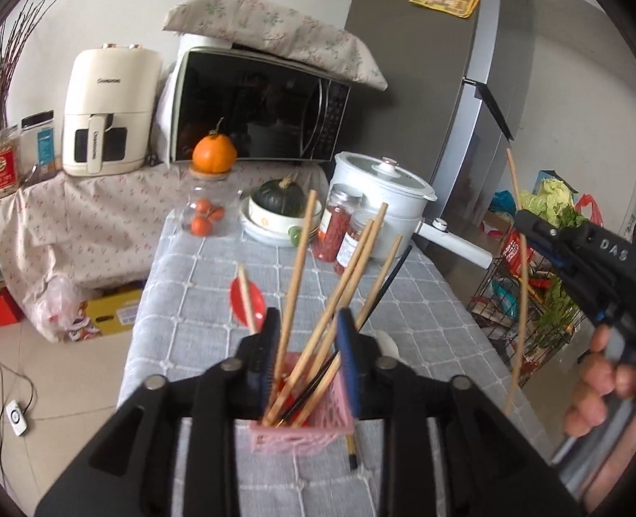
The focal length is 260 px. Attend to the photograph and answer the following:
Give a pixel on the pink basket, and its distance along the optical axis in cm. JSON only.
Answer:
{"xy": [302, 430], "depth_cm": 14.9}

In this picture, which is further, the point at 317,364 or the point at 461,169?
the point at 461,169

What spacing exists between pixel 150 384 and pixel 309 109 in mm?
655

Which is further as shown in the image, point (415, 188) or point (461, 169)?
point (461, 169)

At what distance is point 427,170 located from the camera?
0.668 m

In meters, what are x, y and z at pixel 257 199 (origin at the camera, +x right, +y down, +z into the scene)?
(-0.118, -0.113, 0.475)

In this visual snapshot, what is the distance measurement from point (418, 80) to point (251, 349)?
83.1 centimetres

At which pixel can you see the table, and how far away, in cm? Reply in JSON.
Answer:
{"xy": [422, 323], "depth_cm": 42.3}

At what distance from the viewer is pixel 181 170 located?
19.71 inches

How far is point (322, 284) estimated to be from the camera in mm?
445

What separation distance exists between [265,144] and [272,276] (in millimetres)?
340

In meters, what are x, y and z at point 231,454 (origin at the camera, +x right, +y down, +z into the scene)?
(-0.020, 0.048, 0.046)

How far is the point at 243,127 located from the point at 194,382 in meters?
0.559

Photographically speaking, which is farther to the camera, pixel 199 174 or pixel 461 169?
pixel 461 169

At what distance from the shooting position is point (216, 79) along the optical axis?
385 millimetres

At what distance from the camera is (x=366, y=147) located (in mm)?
807

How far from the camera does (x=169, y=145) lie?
42.9 centimetres

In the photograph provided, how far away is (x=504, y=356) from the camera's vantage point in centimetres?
48.1

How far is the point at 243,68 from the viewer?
40.2 centimetres
